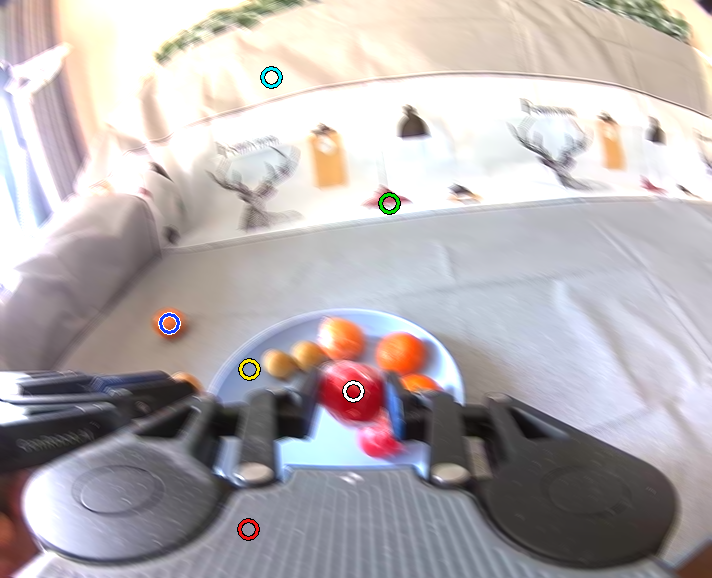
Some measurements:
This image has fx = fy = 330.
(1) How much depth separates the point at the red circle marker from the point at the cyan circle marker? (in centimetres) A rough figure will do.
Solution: Approx. 49 cm.
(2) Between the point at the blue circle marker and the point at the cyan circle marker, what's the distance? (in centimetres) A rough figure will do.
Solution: Approx. 49 cm.
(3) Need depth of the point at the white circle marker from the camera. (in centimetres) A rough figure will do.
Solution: Approx. 12 cm.
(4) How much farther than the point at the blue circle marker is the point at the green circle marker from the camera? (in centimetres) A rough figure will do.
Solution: Approx. 20 cm.
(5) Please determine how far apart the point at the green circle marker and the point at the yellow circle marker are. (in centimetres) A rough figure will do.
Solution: Approx. 39 cm.
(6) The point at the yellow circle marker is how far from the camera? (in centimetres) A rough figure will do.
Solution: Approx. 29 cm.
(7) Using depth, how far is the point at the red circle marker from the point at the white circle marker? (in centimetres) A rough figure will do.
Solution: Approx. 9 cm.
